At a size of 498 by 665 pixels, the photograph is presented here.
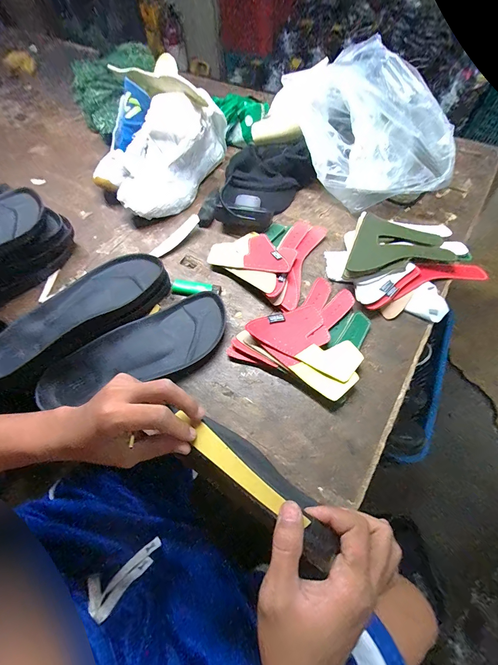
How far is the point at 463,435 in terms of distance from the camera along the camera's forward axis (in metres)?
0.958

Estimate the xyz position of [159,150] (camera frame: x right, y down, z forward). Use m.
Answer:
(-0.159, -0.321, 0.510)

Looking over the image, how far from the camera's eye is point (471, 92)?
129.0 cm

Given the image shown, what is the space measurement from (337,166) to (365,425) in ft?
1.443

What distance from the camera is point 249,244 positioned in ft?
1.634

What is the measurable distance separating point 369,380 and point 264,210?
330mm

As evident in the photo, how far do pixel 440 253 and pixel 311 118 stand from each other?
358mm

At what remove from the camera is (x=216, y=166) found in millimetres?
627

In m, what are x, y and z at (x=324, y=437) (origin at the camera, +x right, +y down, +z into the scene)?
(0.093, 0.130, 0.357)

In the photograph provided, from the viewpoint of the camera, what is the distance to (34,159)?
68.5cm

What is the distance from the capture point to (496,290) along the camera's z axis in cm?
123.2

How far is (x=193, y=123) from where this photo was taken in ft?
1.656

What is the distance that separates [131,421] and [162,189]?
453 millimetres

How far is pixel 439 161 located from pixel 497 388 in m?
0.973

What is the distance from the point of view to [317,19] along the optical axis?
160.6 centimetres

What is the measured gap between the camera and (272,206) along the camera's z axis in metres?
0.577

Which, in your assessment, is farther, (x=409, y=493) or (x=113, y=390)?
(x=409, y=493)

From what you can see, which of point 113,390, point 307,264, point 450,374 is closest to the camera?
point 113,390

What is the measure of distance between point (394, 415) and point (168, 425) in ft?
0.911

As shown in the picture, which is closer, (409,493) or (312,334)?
(312,334)

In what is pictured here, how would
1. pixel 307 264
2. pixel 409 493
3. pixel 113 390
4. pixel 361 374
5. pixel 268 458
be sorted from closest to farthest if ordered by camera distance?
pixel 113 390 → pixel 268 458 → pixel 361 374 → pixel 307 264 → pixel 409 493

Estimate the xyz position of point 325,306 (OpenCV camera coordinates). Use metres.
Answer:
(0.116, -0.039, 0.436)
